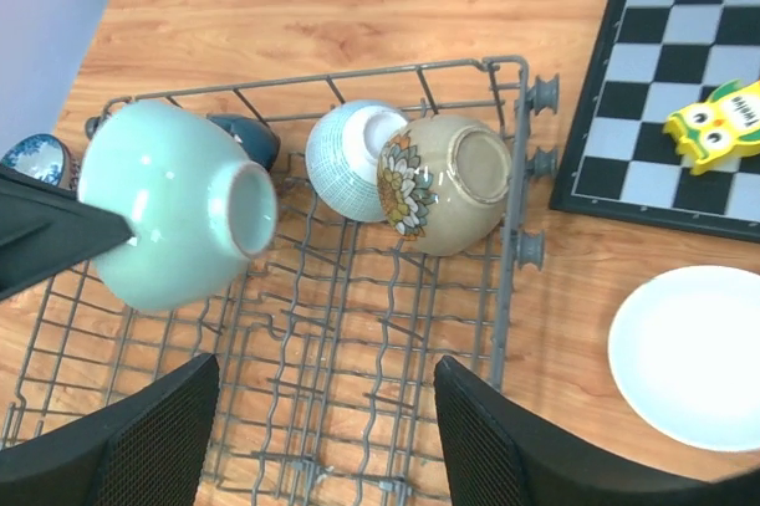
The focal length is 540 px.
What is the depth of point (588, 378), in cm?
41.1
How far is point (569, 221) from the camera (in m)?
0.45
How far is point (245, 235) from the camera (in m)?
0.29
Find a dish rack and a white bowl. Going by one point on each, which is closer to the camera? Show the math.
Dish rack: at (330, 330), depth ≈ 50.6 cm
White bowl: at (718, 347), depth ≈ 36.1 cm
Depths: 36.1 < 50.6
Closer to the camera: white bowl
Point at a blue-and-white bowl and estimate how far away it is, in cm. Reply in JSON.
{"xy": [41, 158], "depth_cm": 66.1}
